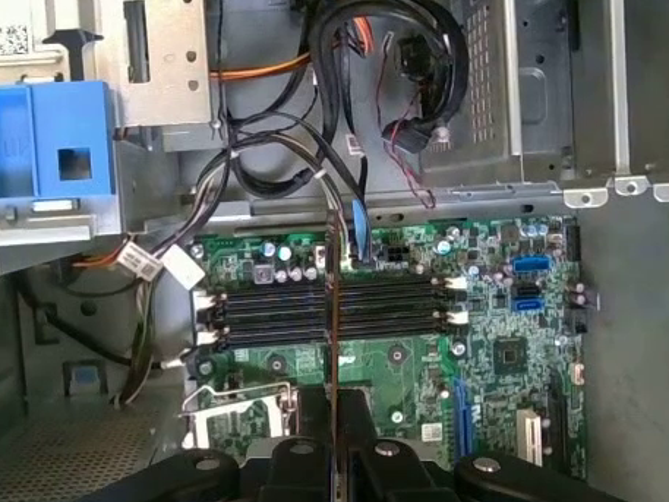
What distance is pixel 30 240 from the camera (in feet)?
0.627

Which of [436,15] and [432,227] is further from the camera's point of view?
[432,227]

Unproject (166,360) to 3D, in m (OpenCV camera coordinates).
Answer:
(-0.102, 0.066, 0.345)

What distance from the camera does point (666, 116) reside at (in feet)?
0.930

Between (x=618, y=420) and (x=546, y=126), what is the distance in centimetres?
18.3

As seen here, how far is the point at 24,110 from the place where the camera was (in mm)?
185

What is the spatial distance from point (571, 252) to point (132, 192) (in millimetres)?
271

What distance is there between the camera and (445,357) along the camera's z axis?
14.50 inches

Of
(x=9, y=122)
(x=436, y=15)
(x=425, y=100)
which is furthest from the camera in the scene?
(x=425, y=100)

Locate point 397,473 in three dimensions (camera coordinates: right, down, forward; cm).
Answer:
(1.2, 4.1, 11.0)

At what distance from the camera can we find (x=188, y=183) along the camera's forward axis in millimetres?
339

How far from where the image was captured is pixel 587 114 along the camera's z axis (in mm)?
357

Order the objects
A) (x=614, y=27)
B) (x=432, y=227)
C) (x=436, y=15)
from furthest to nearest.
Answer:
(x=432, y=227), (x=436, y=15), (x=614, y=27)

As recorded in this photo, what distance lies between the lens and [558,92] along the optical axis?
0.375 metres

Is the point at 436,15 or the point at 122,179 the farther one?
the point at 436,15

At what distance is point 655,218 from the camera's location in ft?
1.001

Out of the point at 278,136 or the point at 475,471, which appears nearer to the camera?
the point at 475,471

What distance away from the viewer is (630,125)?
311 mm

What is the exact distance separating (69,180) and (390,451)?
0.445 feet

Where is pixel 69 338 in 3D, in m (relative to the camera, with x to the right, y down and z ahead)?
(-0.164, 0.054, 0.348)

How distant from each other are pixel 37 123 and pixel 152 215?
7.5 cm

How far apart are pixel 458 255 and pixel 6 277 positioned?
27.2cm

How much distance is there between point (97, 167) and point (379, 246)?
0.656 feet
